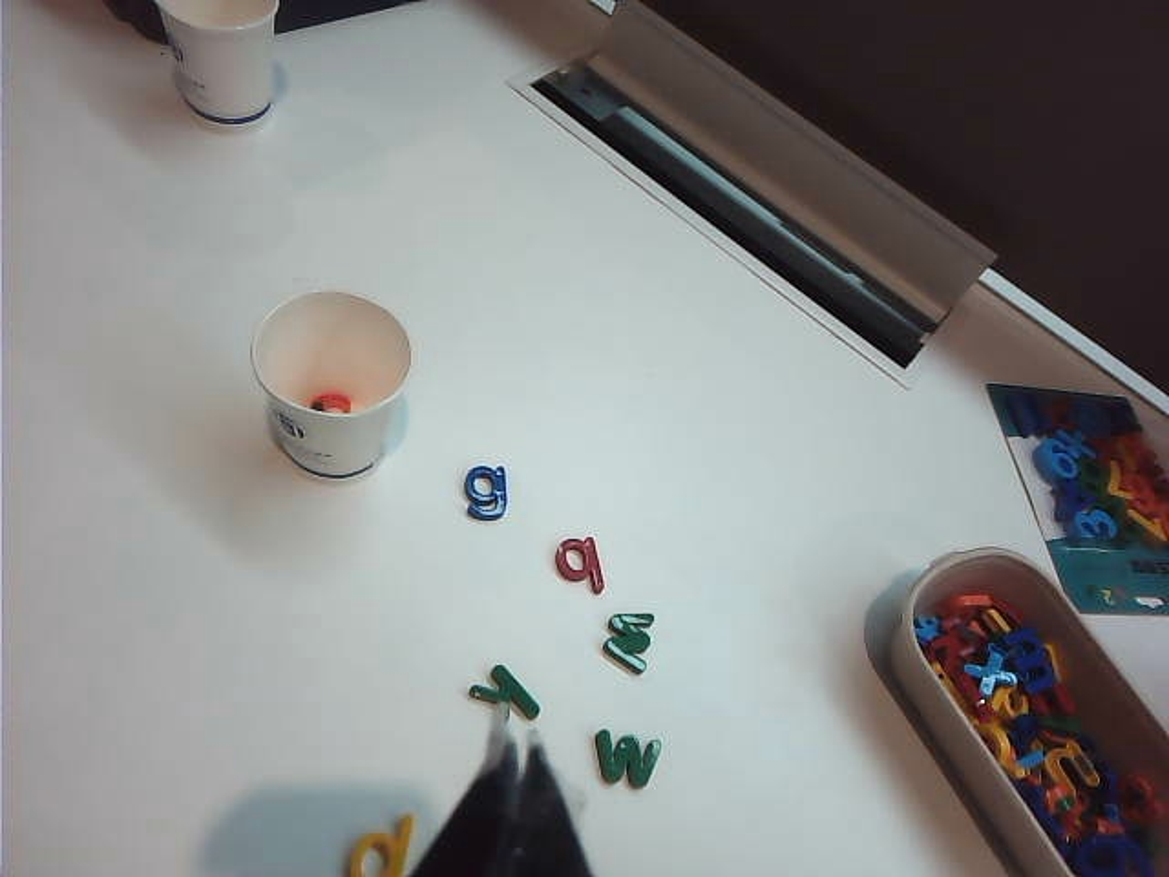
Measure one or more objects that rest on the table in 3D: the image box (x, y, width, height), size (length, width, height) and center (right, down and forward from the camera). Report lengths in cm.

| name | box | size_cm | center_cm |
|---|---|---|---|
| white paper cup | [252, 291, 159, 188] | [7.0, 6.9, 8.3] | [-12.9, -1.9, 42.5] |

